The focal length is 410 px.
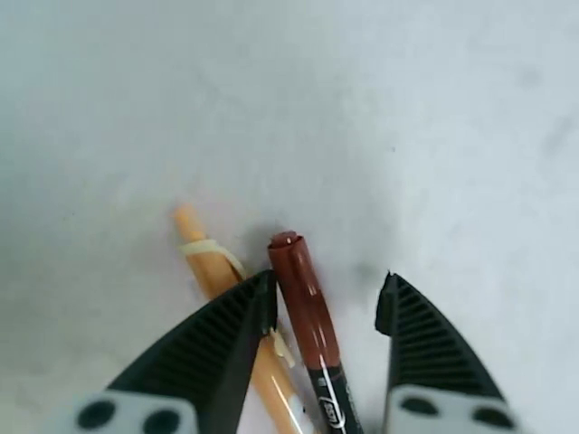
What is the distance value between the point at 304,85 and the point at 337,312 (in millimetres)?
81

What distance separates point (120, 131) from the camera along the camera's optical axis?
13.1cm

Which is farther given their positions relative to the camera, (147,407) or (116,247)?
(116,247)

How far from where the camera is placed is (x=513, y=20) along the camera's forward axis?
0.135m

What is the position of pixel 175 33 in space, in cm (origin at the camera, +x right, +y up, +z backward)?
(-3.8, 5.7, -12.7)

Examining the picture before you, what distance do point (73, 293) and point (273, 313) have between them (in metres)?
0.069

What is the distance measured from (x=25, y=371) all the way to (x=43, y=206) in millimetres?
60

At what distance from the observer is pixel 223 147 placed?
135 mm

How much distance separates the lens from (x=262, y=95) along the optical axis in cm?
13.3

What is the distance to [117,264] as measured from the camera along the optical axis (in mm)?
139

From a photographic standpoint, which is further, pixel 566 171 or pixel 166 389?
pixel 566 171

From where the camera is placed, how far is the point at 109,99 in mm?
129

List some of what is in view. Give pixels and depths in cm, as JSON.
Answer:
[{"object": "brown marker", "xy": [303, 298], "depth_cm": 13.0}, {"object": "orange pen", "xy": [204, 253], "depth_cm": 13.5}]

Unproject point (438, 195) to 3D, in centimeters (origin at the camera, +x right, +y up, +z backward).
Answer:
(4.9, 0.8, -14.4)

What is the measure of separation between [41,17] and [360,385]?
0.165m

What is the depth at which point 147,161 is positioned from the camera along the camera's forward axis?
0.133 metres

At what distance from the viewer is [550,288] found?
15.4 cm
